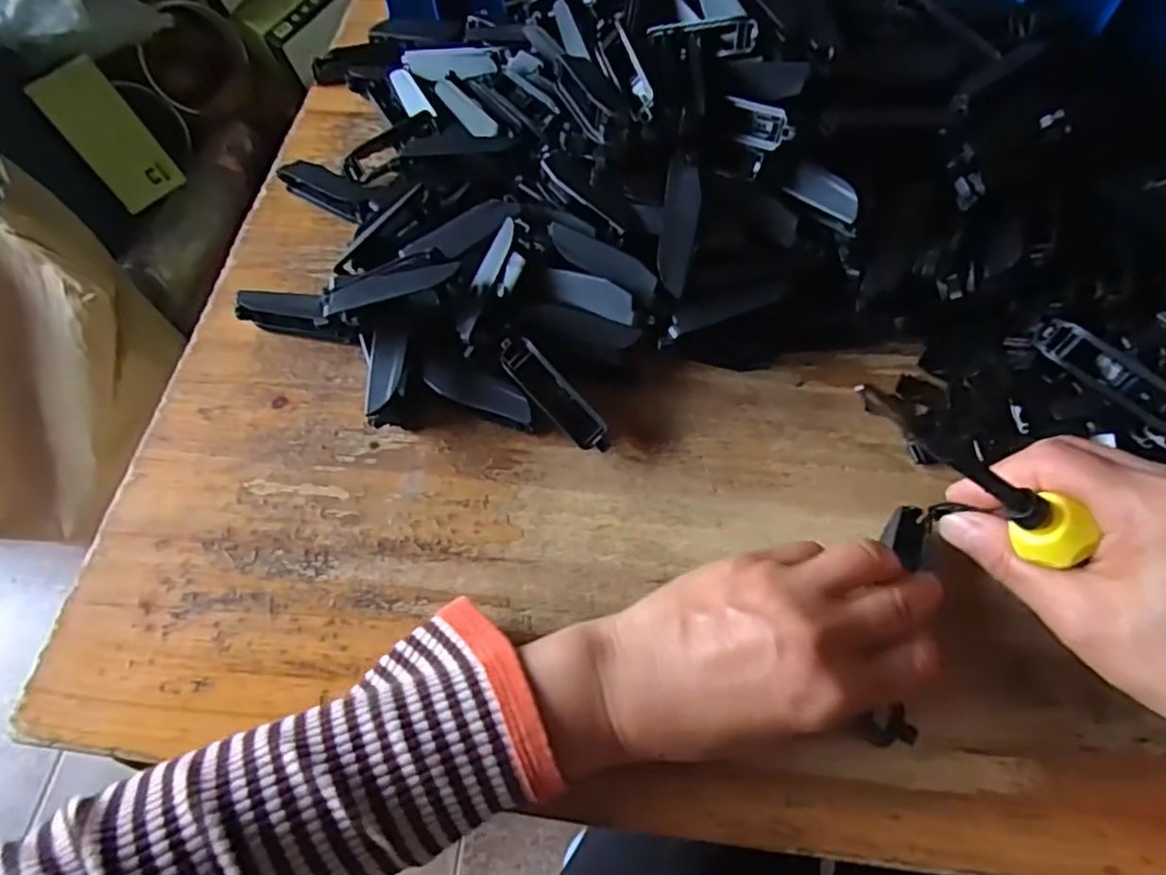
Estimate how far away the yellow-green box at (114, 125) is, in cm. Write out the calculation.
Endpoints: (53, 69), (159, 200)
Physical size ≈ 25.0 cm
Size in pixels = √((159 − 53)² + (200 − 69)²) = 169 px
Focal length ≈ 660 px
Distance = focal length × physical size ÷ size in pixels = 660 × 25.0 ÷ 169 = 97.6 cm
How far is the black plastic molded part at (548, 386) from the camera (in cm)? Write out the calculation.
Endpoints: (502, 339), (605, 450)
Physical size ≈ 7.5 cm
Size in pixels = √((605 − 502)² + (450 − 339)²) = 151 px
Distance = focal length × physical size ÷ size in pixels = 660 × 7.5 ÷ 151 = 32.8 cm
